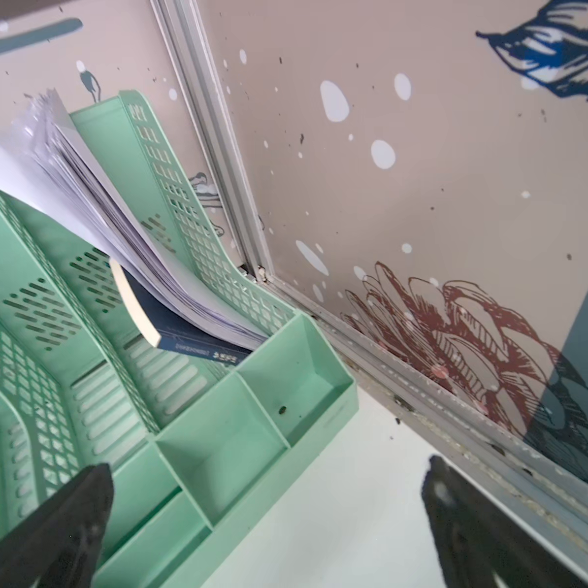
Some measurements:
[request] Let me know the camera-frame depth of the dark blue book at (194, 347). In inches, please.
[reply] about 10 in
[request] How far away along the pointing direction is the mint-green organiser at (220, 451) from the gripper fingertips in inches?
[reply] about 6 in
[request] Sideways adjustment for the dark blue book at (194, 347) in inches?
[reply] left by 2 in
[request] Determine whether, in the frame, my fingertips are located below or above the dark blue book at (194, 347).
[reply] below
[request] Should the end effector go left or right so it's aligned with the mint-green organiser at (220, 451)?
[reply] left
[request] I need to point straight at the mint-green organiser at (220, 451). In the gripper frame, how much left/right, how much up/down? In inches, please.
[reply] left by 2 in, down by 7 in
